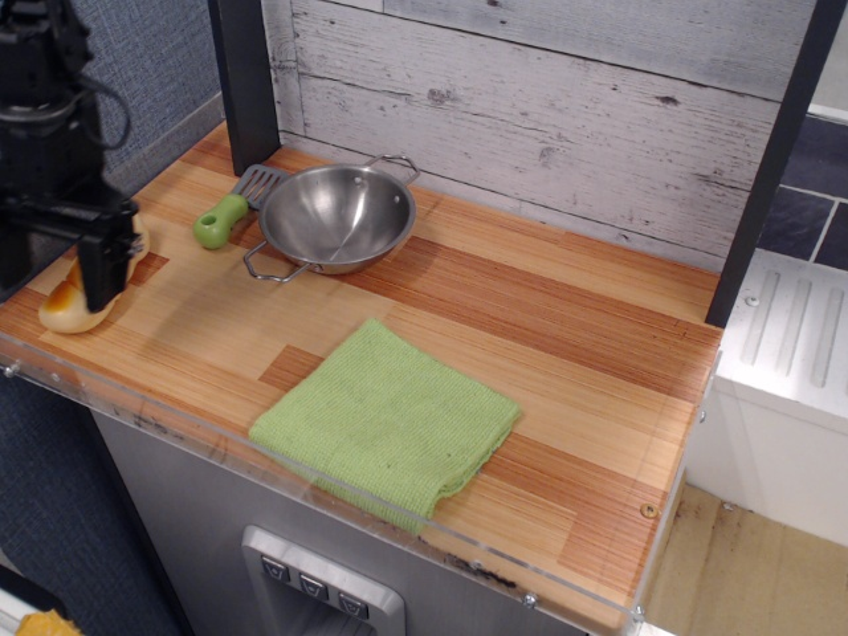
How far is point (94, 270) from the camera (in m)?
0.41
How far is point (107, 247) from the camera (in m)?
0.41
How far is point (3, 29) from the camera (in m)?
0.35
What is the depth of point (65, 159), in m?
0.40
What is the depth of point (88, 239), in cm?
39.9
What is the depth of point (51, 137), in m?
0.38
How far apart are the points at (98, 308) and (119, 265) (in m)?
0.03
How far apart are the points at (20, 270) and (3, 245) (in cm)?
2.2
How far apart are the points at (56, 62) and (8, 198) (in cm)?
9.2
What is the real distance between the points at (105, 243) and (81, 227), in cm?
2.0
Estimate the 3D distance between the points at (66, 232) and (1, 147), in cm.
5.0
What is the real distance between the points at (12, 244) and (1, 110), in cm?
9.3
